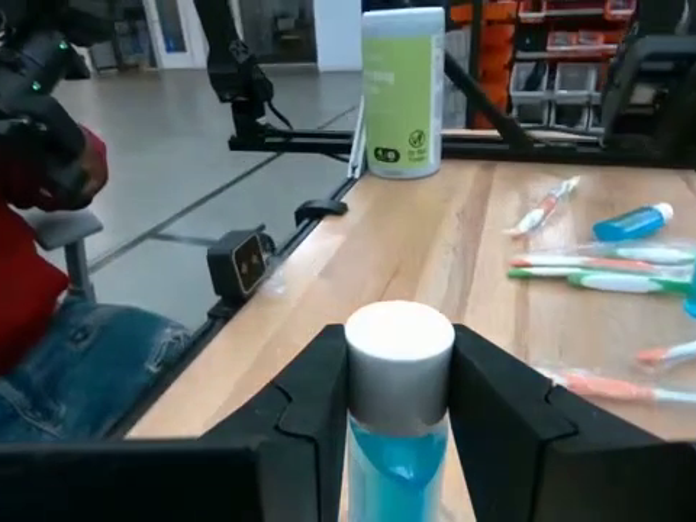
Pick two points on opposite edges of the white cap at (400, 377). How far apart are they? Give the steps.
Physical span ≈ 2.8 cm
Endpoints: (400, 302), (400, 435)
Span in the image = 435 − 302 = 133 px
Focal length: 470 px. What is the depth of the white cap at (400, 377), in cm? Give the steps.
Distance from the camera = focal length × physical span ÷ span in the image = 470 × 2.8 ÷ 133 = 9.9 cm
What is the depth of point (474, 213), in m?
0.535
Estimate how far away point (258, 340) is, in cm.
35.9
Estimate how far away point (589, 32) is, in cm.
195.6
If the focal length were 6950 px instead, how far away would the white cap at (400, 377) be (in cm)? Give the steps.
Distance from the camera = focal length × physical span ÷ span in the image = 6950 × 2.8 ÷ 133 = 146.3 cm
